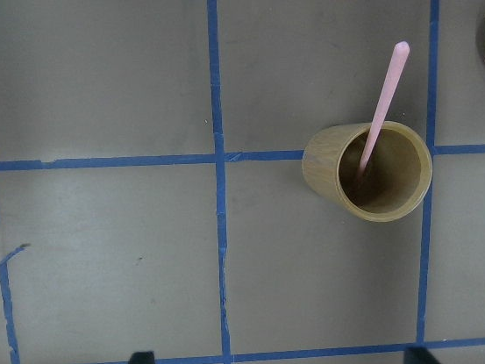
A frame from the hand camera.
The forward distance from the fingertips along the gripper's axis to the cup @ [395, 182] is 23.3 cm.
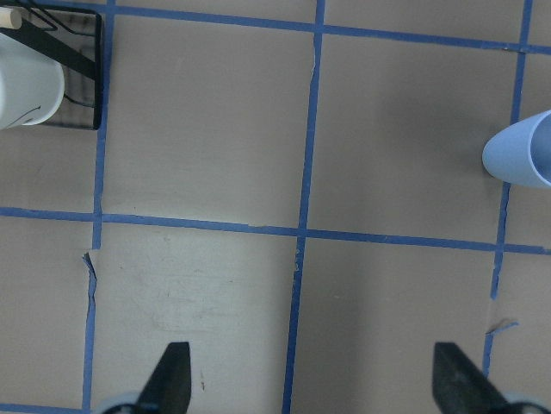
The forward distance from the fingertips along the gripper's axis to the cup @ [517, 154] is 24.8 cm.
